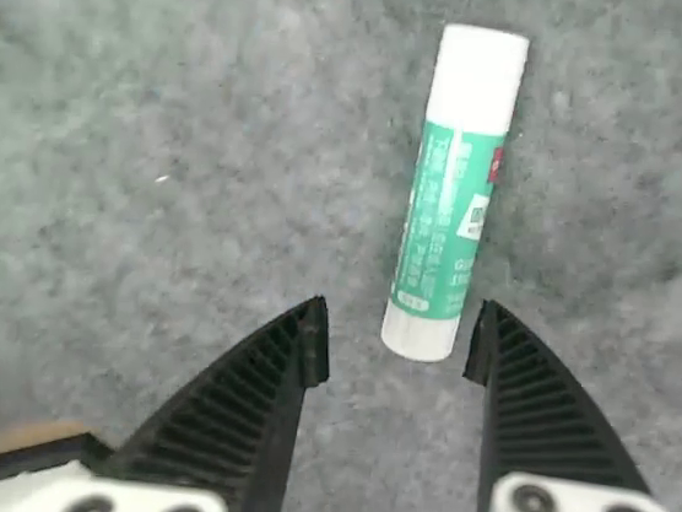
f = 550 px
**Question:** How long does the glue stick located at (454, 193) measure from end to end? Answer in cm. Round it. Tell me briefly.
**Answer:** It's 9 cm long.

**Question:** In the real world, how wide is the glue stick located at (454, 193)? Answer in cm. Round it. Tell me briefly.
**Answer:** I'd put it at 2 cm.

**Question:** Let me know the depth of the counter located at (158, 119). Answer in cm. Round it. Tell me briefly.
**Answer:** 14 cm, roughly.

